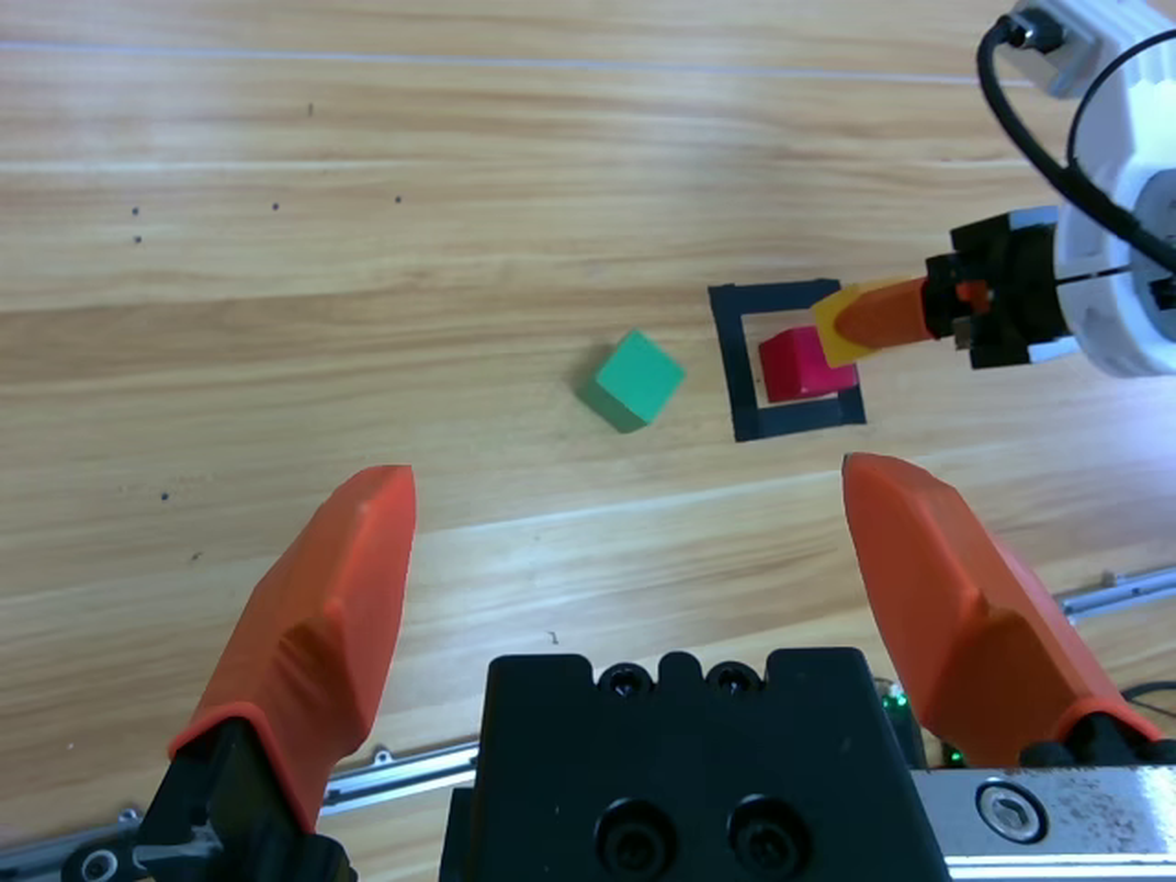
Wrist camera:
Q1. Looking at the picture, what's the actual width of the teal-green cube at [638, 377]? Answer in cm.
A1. 5.1 cm wide.

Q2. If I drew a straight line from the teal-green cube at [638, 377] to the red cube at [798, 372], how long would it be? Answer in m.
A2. Close to 0.105 m.

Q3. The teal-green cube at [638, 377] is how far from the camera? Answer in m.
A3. Somewhere near 0.402 m.

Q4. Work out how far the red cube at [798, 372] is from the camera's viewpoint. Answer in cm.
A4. The red cube at [798, 372] sits about 43.6 cm away.

